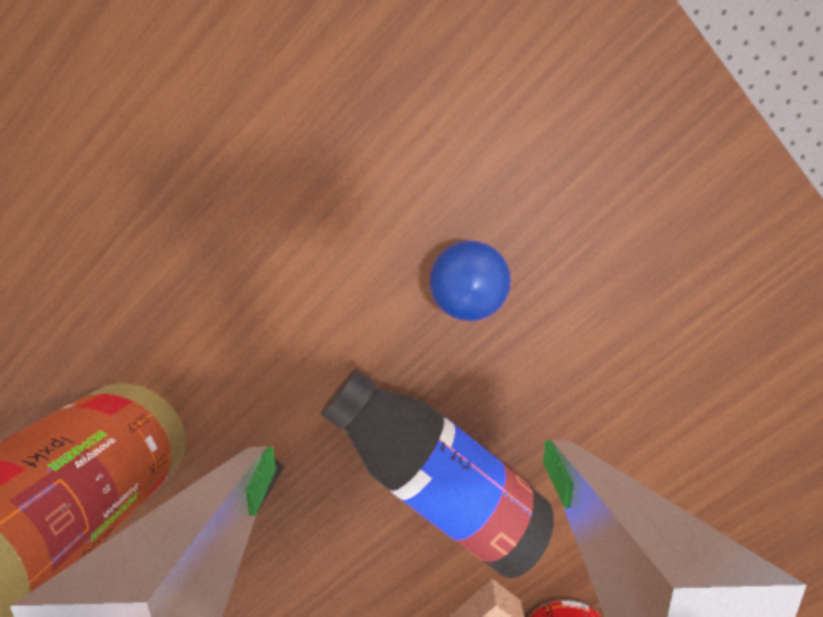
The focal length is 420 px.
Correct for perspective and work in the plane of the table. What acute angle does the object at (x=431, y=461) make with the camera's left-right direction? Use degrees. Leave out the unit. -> 40
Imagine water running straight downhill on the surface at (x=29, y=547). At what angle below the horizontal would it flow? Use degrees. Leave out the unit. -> 90
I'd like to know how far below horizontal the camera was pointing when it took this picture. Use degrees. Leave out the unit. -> 77
